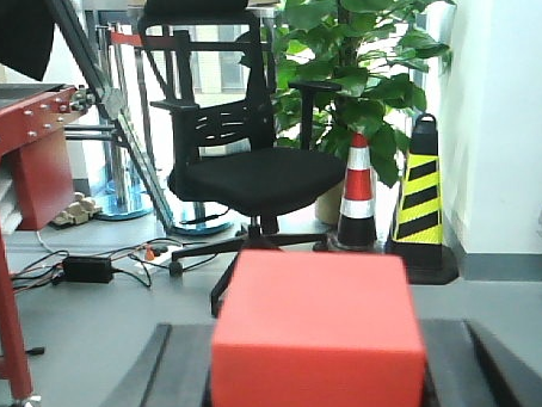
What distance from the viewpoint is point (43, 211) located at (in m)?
1.69

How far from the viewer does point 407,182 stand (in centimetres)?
211.8

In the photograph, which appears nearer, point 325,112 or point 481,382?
point 481,382

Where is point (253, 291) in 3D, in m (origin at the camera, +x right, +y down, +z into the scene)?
(-0.003, 0.014, 0.093)

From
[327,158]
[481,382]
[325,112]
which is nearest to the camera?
[481,382]

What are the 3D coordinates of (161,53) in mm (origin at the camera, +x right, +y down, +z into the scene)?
(-461, -640, 2554)

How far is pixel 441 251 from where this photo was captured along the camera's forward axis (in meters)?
2.17

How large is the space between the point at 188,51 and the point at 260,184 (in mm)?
833

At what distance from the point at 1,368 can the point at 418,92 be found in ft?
5.80

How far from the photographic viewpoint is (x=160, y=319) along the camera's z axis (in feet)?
6.61

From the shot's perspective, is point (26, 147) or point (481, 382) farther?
point (26, 147)

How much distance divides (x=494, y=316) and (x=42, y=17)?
1.65 metres

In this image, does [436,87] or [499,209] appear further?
[436,87]

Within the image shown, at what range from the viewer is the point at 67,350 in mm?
1867

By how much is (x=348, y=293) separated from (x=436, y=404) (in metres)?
0.02

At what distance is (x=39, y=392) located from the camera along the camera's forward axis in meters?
1.69

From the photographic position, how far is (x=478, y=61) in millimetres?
1991

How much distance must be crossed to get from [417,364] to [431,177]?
208.7 centimetres

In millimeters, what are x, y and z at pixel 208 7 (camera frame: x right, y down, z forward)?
(-223, -704, 2146)

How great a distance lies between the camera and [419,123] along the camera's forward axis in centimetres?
206.8

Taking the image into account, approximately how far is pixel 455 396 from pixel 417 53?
8.203 ft

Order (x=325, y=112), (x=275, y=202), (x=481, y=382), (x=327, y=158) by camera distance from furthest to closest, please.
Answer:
(x=325, y=112), (x=327, y=158), (x=275, y=202), (x=481, y=382)

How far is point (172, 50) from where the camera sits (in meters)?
2.50
